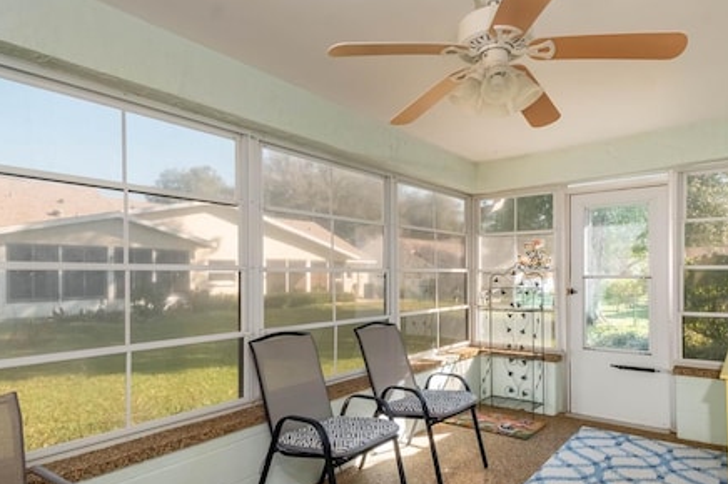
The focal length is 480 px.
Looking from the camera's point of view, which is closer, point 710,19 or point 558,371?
point 710,19

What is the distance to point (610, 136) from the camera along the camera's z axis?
3719 mm

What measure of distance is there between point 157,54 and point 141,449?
1.76 metres

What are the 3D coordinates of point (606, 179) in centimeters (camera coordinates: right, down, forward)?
(204, -52, 391)

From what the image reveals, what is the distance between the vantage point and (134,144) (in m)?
2.34

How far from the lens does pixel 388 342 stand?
327 centimetres

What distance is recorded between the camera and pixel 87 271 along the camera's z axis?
2.14 metres

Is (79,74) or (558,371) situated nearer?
(79,74)

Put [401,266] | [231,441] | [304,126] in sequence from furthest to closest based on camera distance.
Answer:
1. [401,266]
2. [304,126]
3. [231,441]

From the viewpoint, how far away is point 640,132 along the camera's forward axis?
11.9ft

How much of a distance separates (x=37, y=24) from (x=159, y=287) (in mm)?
1168

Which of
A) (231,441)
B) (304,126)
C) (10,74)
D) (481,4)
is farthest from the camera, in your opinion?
(304,126)

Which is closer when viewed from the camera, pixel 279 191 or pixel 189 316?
pixel 189 316

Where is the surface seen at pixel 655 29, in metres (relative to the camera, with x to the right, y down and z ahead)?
(1.30, -0.95, 2.10)

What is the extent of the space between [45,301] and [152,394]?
0.64 m

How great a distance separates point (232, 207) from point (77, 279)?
0.85 meters

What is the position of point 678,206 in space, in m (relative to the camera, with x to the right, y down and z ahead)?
(2.42, -0.27, 3.54)

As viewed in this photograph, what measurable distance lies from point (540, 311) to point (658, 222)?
122 cm

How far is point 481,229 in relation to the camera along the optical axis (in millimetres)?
4786

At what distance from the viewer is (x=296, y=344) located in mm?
2755

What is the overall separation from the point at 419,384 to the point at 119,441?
86.3 inches

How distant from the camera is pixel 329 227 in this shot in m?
3.27

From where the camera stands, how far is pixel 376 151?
344 cm
